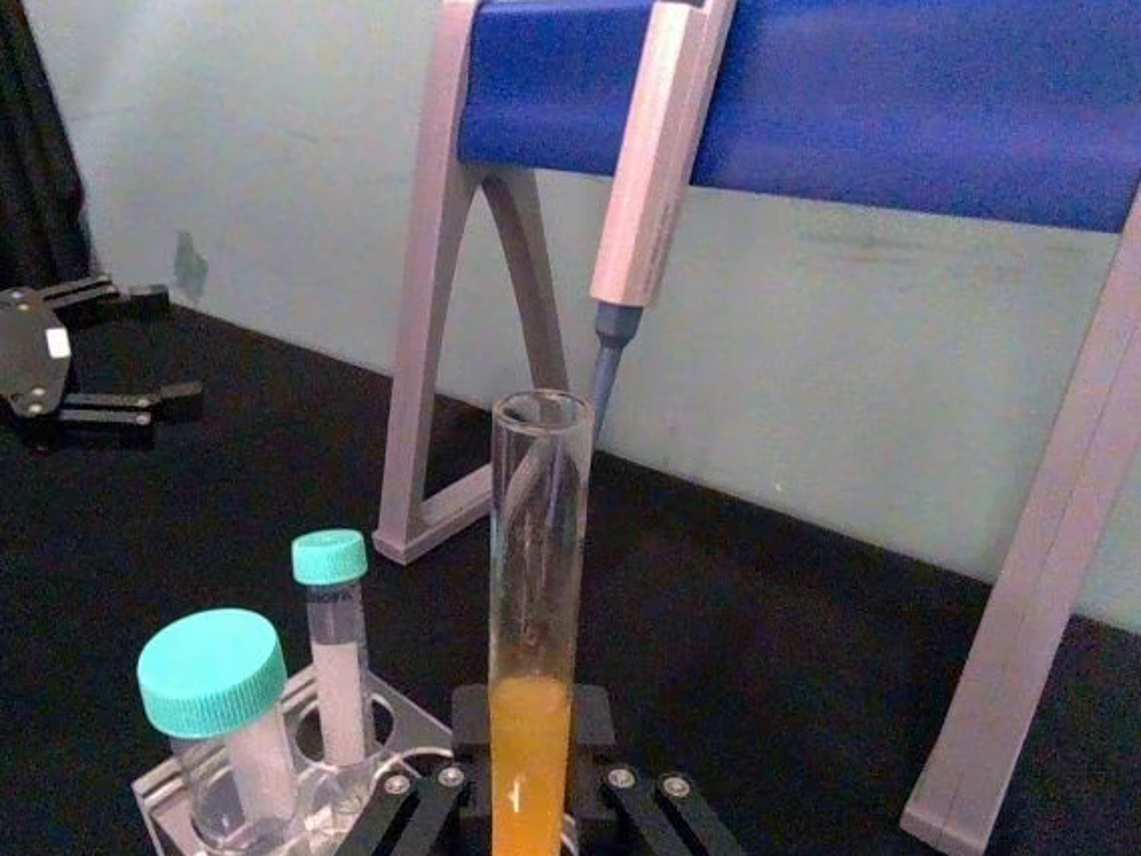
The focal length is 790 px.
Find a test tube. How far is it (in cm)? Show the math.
Location: (330, 563)
Edges: (325, 530), (358, 763)
Size in pixels = sqrt((358 - 325)**2 + (763 - 530)**2) = 235 px
Real size ~ 7.4 cm
Distance = focal length * real size / size in pixels = 790 * 7.4 / 235 = 24.9 cm
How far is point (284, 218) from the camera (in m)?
0.68
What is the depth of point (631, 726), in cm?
32.7
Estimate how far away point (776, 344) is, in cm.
42.9
